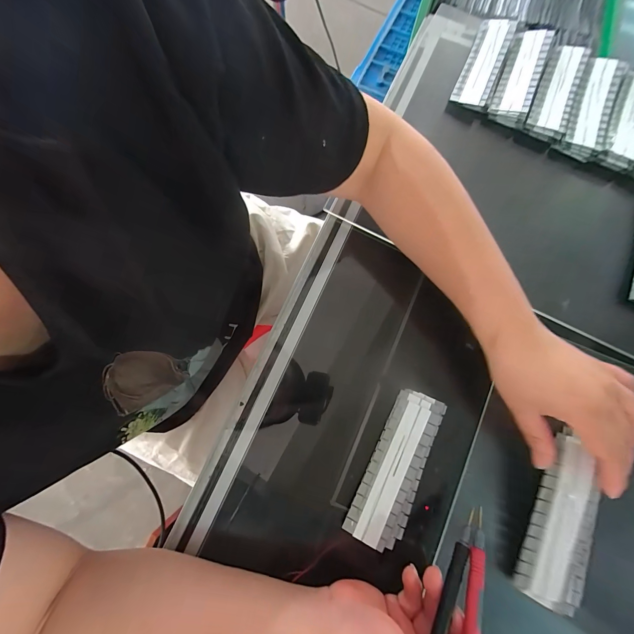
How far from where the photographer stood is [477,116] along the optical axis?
35.7 centimetres

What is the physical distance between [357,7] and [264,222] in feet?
6.307

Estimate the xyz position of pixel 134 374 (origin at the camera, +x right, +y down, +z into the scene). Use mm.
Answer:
(-148, 46, 239)

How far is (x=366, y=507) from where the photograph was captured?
261 mm

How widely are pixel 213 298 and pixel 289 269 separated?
196 millimetres

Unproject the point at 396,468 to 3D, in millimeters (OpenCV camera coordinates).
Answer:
(71, 137, 266)

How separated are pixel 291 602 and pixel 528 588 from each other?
0.194m

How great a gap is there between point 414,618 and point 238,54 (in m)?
0.385

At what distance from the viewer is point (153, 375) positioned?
25.6cm

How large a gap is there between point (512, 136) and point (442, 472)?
0.406 meters

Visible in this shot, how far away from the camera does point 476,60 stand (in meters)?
0.356

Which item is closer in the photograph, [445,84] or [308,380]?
[445,84]

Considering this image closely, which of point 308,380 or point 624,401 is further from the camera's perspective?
point 308,380

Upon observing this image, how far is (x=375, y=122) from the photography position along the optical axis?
0.754 feet

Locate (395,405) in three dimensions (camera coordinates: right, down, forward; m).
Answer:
(0.075, 0.085, 0.284)

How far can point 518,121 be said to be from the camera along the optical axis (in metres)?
0.342

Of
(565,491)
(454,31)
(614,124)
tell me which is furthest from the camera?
(454,31)

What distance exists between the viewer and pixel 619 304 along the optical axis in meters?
0.315

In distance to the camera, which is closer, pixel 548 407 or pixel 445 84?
pixel 548 407

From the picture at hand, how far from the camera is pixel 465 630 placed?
19.7 cm

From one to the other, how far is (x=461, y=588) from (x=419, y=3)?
43.04 inches

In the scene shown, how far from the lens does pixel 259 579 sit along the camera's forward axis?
0.770ft

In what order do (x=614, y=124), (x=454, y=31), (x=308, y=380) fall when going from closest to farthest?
(x=614, y=124), (x=454, y=31), (x=308, y=380)
